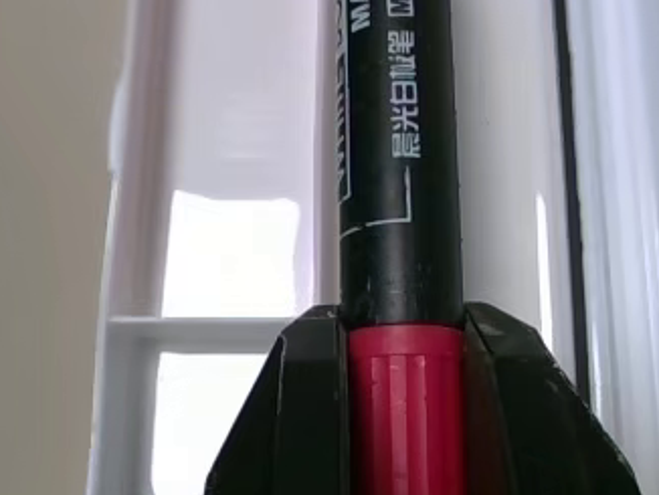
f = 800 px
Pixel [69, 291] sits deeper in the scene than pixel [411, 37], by 3.2 cm.
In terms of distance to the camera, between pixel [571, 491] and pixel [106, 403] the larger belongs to pixel [106, 403].
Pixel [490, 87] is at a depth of 15.8 cm.
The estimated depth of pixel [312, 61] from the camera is 16.3 cm.
